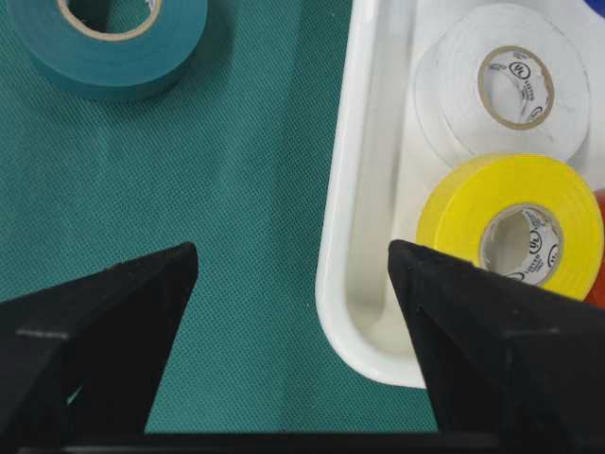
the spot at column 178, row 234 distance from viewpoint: 23.5 cm.
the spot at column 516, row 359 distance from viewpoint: 8.3 cm.
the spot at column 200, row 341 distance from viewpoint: 23.2 cm.
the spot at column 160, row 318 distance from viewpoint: 13.2 cm.
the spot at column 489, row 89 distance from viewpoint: 27.5 cm.
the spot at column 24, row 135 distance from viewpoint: 22.5 cm.
